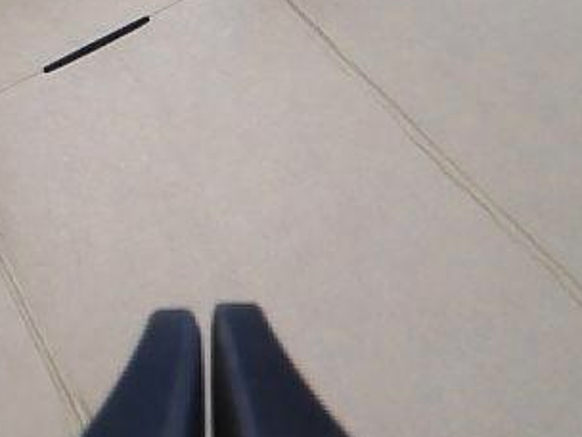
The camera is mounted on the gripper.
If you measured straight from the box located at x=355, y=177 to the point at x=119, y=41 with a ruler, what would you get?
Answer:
0.149 metres
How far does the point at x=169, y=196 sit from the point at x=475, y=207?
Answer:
0.128 metres
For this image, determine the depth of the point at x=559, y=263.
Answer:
0.374 metres
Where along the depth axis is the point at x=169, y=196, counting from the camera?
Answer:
0.411 metres
